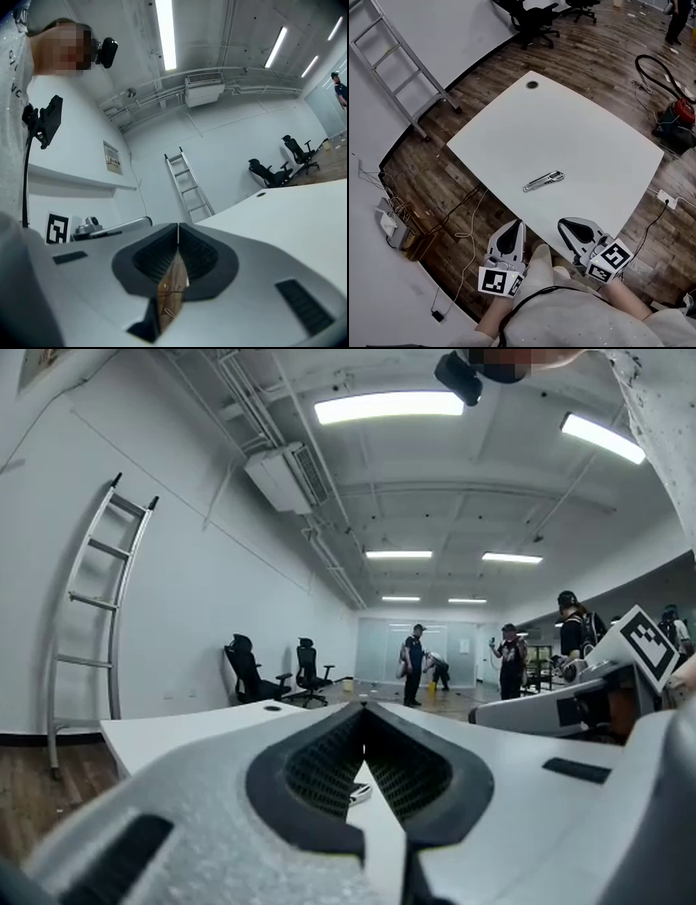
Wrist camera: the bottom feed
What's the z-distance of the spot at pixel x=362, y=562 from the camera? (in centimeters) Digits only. 550.3
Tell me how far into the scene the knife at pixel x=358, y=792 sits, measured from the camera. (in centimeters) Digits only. 27.7
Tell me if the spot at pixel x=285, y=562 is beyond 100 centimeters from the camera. Yes.
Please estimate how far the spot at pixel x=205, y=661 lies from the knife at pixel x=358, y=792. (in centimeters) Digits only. 235.5
